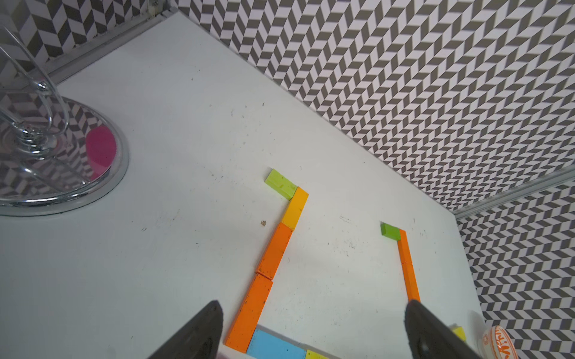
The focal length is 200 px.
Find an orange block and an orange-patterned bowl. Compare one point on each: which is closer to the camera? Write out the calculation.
Orange block: at (268, 266), depth ~ 32.0 cm
Orange-patterned bowl: at (496, 344), depth ~ 52.5 cm
Comparison: 32.0 < 52.5
Closer to the camera: orange block
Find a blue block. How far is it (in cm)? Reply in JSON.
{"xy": [268, 347], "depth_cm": 27.6}
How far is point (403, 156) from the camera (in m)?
0.690
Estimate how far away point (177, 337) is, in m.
0.067
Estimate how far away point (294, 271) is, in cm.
35.6
